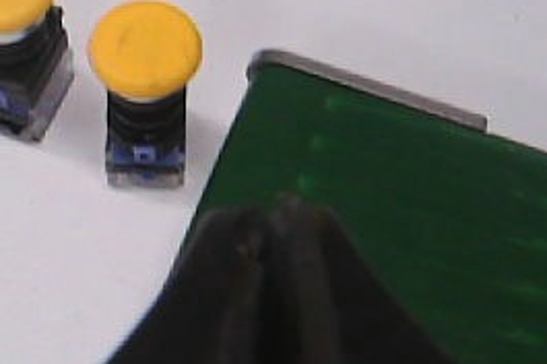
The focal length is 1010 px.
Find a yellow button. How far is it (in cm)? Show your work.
Location: (147, 48)
Edges: (89, 49), (201, 49)
Span in pixels = 201 − 89 = 112 px
Physical span ≈ 3.7 cm
Distance from the camera = focal length × physical span ÷ span in pixels = 1010 × 3.7 ÷ 112 = 33.4 cm
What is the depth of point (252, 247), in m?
0.108
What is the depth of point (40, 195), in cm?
38.1
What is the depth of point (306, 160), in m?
0.320
